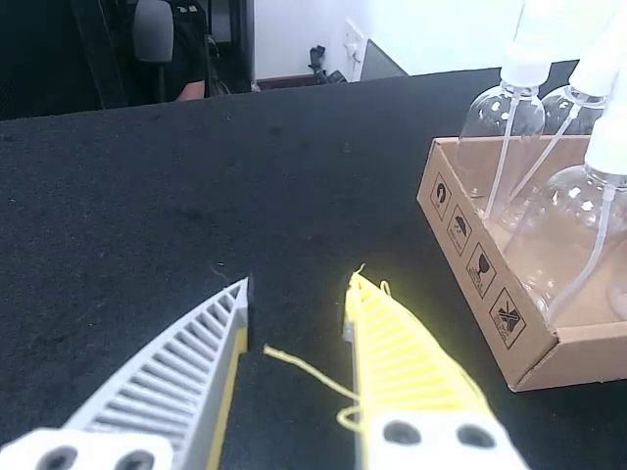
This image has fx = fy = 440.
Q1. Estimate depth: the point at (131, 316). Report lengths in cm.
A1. 25.3 cm

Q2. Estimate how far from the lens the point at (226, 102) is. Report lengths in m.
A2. 0.439 m

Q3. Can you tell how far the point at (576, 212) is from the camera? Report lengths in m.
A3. 0.187 m

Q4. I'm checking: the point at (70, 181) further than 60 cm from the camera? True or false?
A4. False

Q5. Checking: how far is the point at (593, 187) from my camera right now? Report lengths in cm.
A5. 17.7 cm

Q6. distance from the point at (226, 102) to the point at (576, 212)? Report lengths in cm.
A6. 33.6 cm

